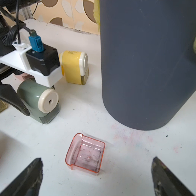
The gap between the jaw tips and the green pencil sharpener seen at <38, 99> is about 7 in.
